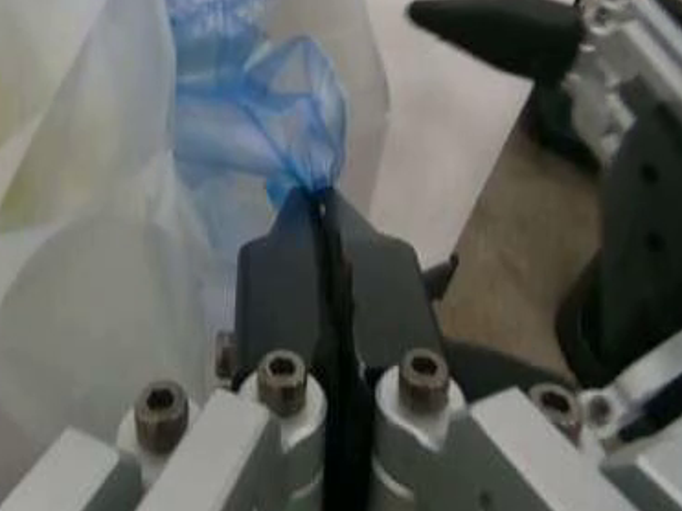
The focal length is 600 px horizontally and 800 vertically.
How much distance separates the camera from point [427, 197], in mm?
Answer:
That's 641 mm.
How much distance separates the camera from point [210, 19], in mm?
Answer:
That's 143 mm.
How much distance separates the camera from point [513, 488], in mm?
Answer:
That's 73 mm.
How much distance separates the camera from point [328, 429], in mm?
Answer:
That's 98 mm.
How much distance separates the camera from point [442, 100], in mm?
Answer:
That's 550 mm.
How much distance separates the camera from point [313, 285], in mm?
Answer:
That's 110 mm.
